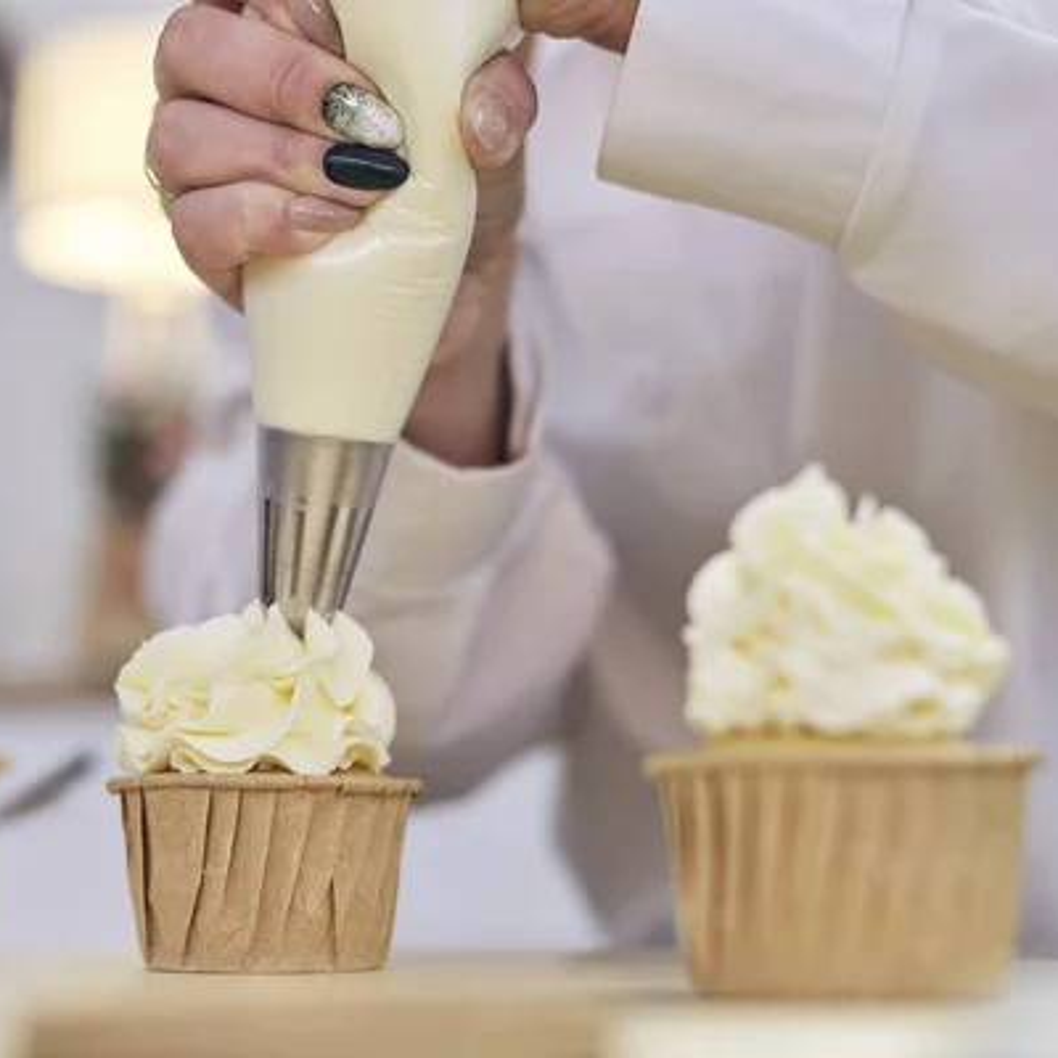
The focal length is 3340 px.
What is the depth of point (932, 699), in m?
0.651
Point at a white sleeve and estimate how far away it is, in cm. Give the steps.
Location: (416, 580)
Endpoints: (178, 474), (580, 659)
Size in pixels = √((580 − 178)² + (659 − 474)²) = 443 px
Real size ≈ 11.8 cm
Depth = focal length × real size / size in pixels = 3340 × 11.8 / 443 = 89.0 cm
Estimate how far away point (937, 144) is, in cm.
69.2
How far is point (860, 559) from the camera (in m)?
0.666
